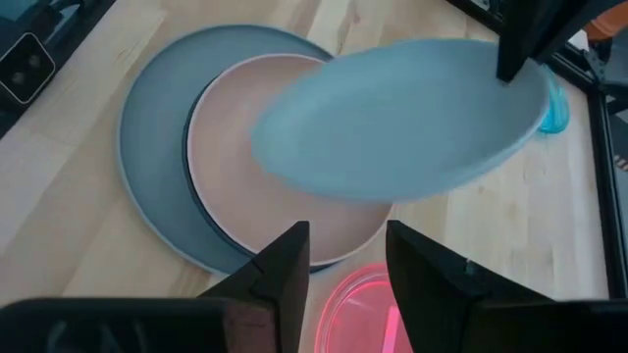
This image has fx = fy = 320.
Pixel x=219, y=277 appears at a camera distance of 266 mm.
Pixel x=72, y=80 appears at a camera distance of 270 mm.
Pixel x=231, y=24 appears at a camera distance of 340 mm.
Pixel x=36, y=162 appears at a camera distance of 243 mm.
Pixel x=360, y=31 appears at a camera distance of 423 mm.
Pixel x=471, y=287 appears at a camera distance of 62 mm.
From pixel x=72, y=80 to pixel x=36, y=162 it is 77 mm.
